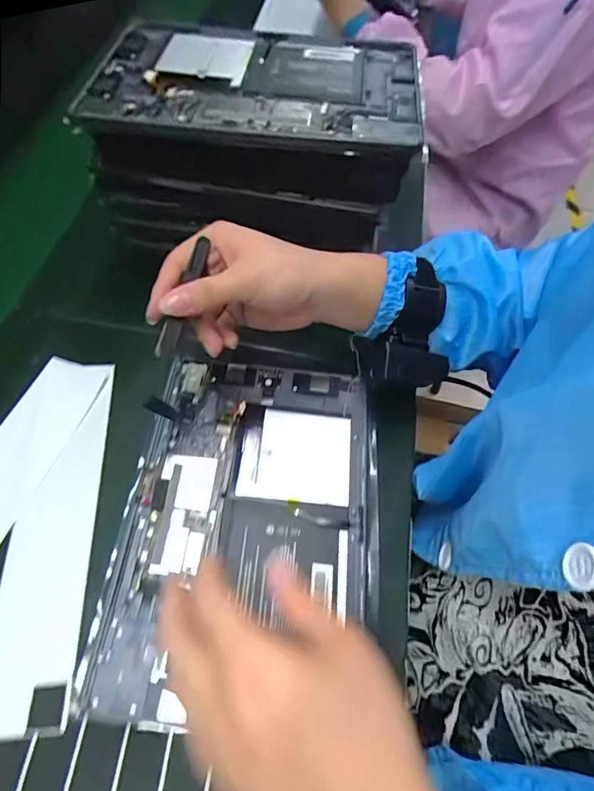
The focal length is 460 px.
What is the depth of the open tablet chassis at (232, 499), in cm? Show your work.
Endpoints: (283, 370), (179, 732)
Actual span ≈ 27.1 cm
Span in pixels = √((283 − 179)² + (732 − 370)²) = 377 px
Depth = focal length × actual span / span in pixels = 460 × 27.1 / 377 = 33.1 cm
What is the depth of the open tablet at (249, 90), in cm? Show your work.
Endpoints: (82, 88), (422, 115)
Actual span ≈ 26.9 cm
Span in pixels = √((422 − 82)² + (115 − 88)²) = 341 px
Depth = focal length × actual span / span in pixels = 460 × 26.9 / 341 = 36.3 cm
